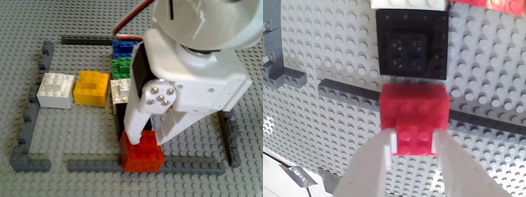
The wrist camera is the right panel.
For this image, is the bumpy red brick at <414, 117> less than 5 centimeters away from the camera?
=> Nope
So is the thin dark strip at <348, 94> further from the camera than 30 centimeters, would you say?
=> Nope
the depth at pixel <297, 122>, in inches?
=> About 7.3 inches from the camera.
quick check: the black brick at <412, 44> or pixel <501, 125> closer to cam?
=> Looks like the black brick at <412, 44>.
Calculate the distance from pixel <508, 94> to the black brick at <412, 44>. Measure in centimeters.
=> My estimate is 5.9 centimeters.
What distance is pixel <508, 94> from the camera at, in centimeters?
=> Close to 11.6 centimeters.
